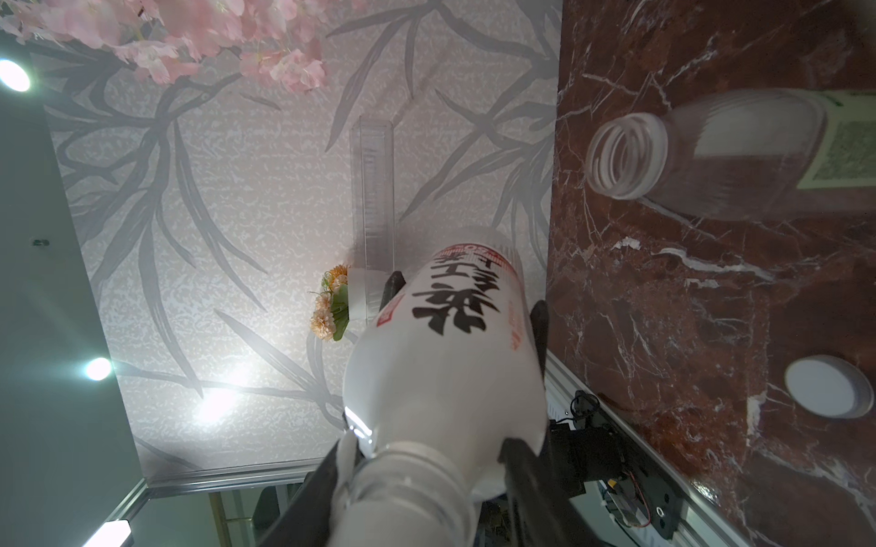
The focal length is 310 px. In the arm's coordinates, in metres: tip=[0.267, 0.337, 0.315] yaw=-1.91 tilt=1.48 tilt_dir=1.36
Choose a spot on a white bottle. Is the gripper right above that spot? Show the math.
White bottle: pixel (442, 380)
Going straight down, the gripper lands at: (539, 441)
Offset right in the picture ≈ -0.006 m
Offset up in the picture ≈ 0.023 m
Picture right, in the arm's axes = (cos(yaw), sin(yaw)) = (cos(-1.91), sin(-1.91)) = (-0.333, -0.943)
Picture up, in the arm's axes = (-sin(yaw), cos(yaw)) = (0.943, -0.333)
Move = offset right * picture right + offset up * picture up = -0.006 * (-0.333, -0.943) + 0.023 * (0.943, -0.333) = (0.024, -0.002) m
Target = tip + move = (0.267, 0.337) + (0.024, -0.002) = (0.291, 0.335) m
Distance to move = sqrt(0.024^2 + (-0.002)^2) = 0.024 m
Lined up (within 0.02 m)? 0.024 >= 0.02, so no
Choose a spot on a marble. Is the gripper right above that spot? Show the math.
Marble: pixel (689, 304)
Going straight down, the gripper lands at: (539, 441)
Offset right in the picture ≈ -0.185 m (as if seen from straight overhead; perspective puts the point's pixel right of the landing spot)
Offset up in the picture ≈ -0.115 m (as if seen from straight overhead; perspective puts the point's pixel above the landing spot)
Picture right, in the arm's axes = (cos(yaw), sin(yaw)) = (cos(-1.91), sin(-1.91)) = (-0.333, -0.943)
Picture up, in the arm's axes = (-sin(yaw), cos(yaw)) = (0.943, -0.333)
Move = offset right * picture right + offset up * picture up = -0.185 * (-0.333, -0.943) + (-0.115) * (0.943, -0.333) = (-0.047, 0.213) m
Target = tip + move = (0.267, 0.337) + (-0.047, 0.213) = (0.220, 0.550) m
Distance to move = sqrt((-0.047)^2 + 0.213^2) = 0.218 m
Lined up (within 0.02 m)? 0.218 >= 0.02, so no
